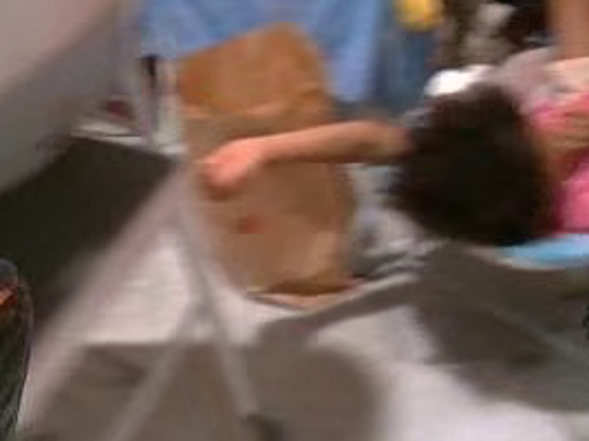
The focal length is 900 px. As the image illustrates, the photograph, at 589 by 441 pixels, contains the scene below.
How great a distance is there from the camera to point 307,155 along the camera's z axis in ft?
3.366

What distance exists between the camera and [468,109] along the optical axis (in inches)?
37.64

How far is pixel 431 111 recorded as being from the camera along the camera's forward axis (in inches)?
38.91

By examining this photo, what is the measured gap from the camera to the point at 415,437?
105.3 cm

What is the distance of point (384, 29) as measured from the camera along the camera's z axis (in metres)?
1.296

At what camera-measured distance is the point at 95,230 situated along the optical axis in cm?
79.3

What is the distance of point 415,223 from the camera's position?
976 mm

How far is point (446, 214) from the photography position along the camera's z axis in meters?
0.948

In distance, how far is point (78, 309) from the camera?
72.3 centimetres
